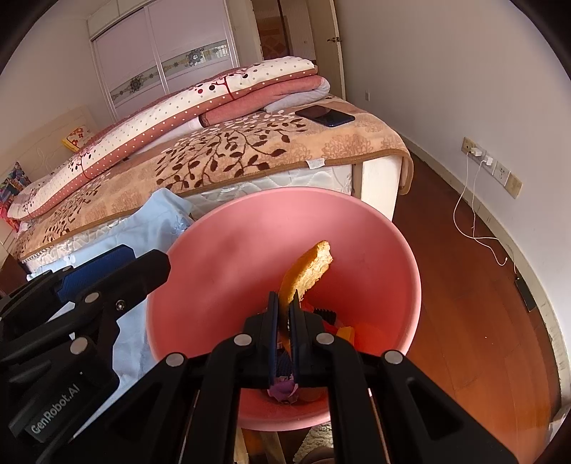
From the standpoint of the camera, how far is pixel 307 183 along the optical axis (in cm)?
44.3

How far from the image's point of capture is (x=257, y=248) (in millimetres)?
272

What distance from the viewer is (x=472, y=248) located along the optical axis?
2.234 feet

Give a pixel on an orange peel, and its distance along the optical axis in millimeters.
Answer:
(307, 268), 115 millimeters

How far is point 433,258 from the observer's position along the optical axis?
69.8cm

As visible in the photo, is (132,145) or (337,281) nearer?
(337,281)

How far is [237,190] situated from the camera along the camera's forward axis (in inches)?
17.16

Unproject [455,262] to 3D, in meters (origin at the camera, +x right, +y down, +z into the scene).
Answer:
(0.666, 0.080, 0.660)

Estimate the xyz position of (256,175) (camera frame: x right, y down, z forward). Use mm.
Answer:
(-51, -126, 401)

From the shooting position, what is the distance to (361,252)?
22.0 cm

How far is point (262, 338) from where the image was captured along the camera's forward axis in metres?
0.082

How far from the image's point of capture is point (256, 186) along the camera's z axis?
43.8 centimetres

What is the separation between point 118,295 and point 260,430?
0.328 ft

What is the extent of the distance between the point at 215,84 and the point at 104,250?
48.8 centimetres

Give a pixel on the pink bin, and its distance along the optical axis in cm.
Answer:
(221, 250), 24.6 cm

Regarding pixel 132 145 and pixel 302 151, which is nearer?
pixel 302 151

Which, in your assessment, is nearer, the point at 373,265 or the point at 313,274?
the point at 313,274

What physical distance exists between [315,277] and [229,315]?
0.186 meters

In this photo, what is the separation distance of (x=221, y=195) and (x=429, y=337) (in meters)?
0.695
